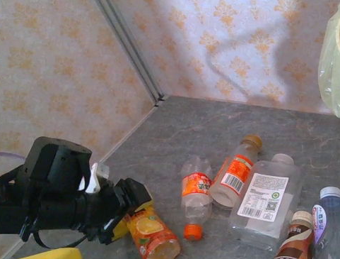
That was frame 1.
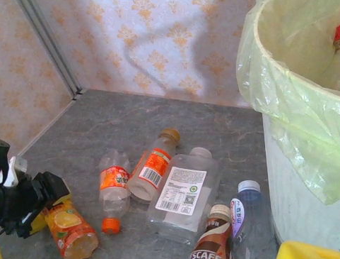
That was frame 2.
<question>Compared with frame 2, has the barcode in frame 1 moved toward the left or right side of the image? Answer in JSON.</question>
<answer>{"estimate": "right"}</answer>
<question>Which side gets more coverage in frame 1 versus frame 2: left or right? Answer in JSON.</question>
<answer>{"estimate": "left"}</answer>
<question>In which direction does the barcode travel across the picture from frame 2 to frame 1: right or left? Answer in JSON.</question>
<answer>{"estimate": "right"}</answer>
